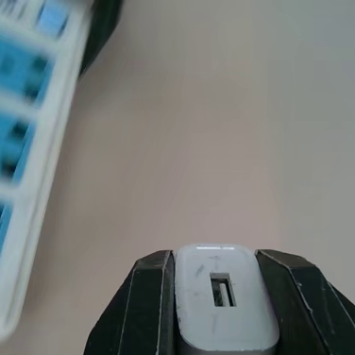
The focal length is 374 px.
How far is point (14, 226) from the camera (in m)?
0.161
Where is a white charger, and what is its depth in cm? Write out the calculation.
Pixel: (216, 303)
Edge pixels: (178, 341), (277, 341)
Apparent span = 277 - 178 = 99 px
Physical span ≈ 2.0 cm
Depth = focal length · physical span / apparent span = 374 · 2.0 / 99 = 7.6 cm
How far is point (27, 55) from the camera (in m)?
0.191
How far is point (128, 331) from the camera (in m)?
0.064
